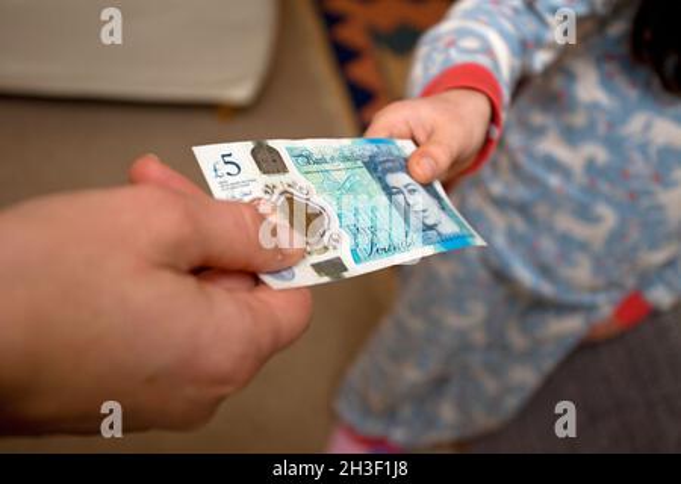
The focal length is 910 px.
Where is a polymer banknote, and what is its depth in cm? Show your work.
Position in the image: (336, 204)
Opposite edges: (200, 165), (481, 241)
Size in the image = √((481 - 200)² + (241 - 165)²) = 291 px
Real size ≈ 12.2 cm
Depth = focal length · real size / size in the image = 910 · 12.2 / 291 = 38.2 cm
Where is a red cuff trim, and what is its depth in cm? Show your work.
Position in the image: (480, 85)
Opposite edges: (459, 65), (495, 147)
Size in the image = √((495 - 459)² + (147 - 65)²) = 90 px
Real size ≈ 4.2 cm
Depth = focal length · real size / size in the image = 910 · 4.2 / 90 = 42.5 cm
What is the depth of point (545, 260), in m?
0.521
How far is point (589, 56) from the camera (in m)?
0.482
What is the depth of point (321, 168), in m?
0.389
